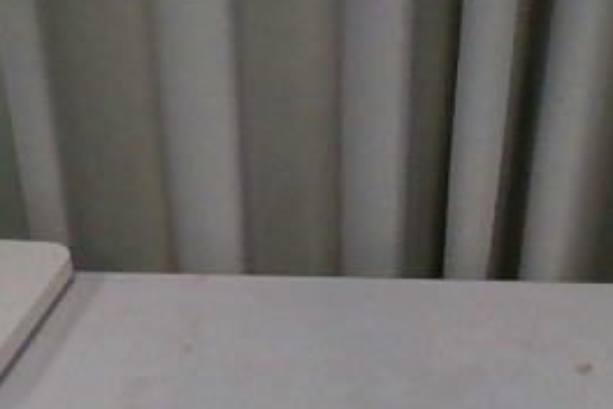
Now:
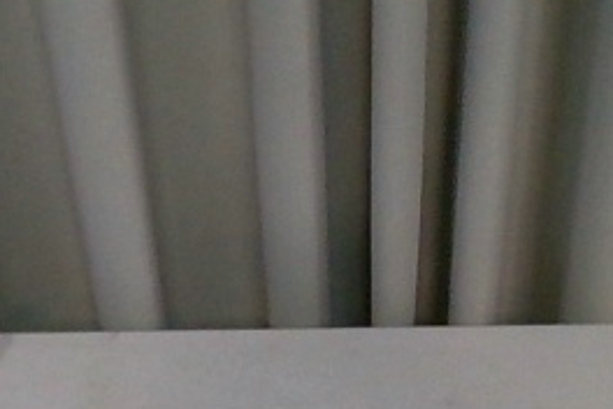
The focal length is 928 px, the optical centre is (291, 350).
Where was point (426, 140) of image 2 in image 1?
[508, 101]
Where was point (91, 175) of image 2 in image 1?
[189, 124]
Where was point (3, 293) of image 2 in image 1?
[91, 237]
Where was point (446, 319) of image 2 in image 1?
[518, 273]
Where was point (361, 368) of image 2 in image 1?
[438, 313]
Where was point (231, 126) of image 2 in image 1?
[322, 83]
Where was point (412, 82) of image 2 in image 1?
[501, 42]
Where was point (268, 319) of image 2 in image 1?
[343, 269]
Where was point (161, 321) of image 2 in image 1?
[243, 267]
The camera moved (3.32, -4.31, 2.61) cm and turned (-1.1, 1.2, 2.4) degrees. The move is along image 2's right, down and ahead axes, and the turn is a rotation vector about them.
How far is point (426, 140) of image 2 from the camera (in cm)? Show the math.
Same point in image 1: (508, 101)
Lens distortion: small
Without the rotation = (508, 101) rotated by (1.1, -1.2, -2.4) degrees = (478, 74)
Disparity in y = 74 - 140 = -66 px
Pixels from centre = 74 - 350 = -276 px
Depth = (focal length × move down - pixels from centre × move ahead) / disparity = (928 × (-4.31) - (-276) × 2.61) / (-66) = (-3999.68 - (-720.36)) / (-66) = -3279.32 / (-66) = 49.7 cm
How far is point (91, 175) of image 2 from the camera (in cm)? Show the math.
Same point in image 1: (189, 124)
Lens distortion: small
Without the rotation = (189, 124) rotated by (1.1, -1.2, -2.4) degrees = (159, 109)
Disparity in x = 159 - 91 = 68 px
Pixels from centre = 159 - 291 = -132 px
Depth = (focal length × move right - pixels from centre × move ahead) / disparity = (928 × 3.32 - (-132) × 2.61) / 68 = (3080.96 - (-344.52)) / 68 = 3425.48 / 68 = 50.4 cm
